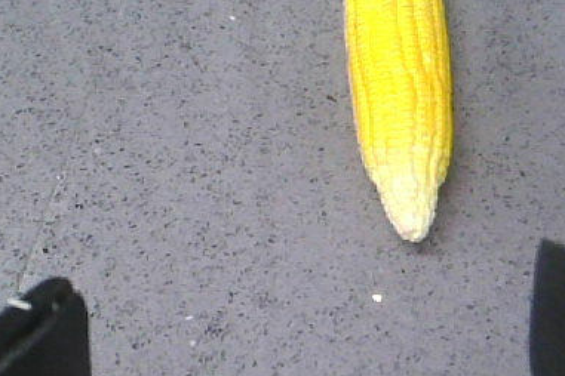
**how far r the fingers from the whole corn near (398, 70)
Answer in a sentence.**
The distance separating the whole corn near (398, 70) from the fingertips is 22.1 centimetres.

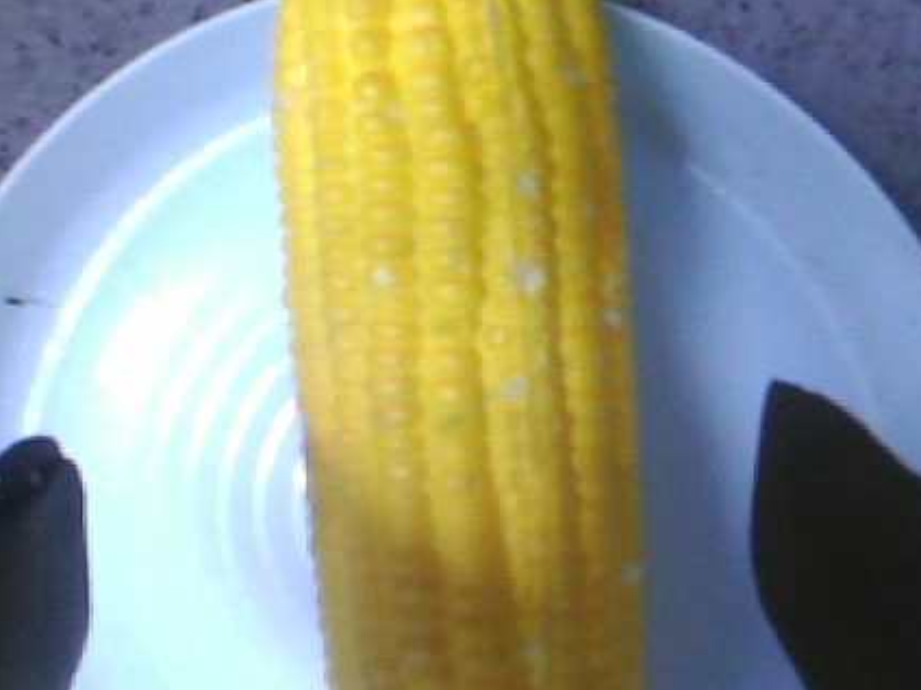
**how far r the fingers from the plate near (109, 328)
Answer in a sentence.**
The distance separating the plate near (109, 328) from the fingertips is 10.6 centimetres.

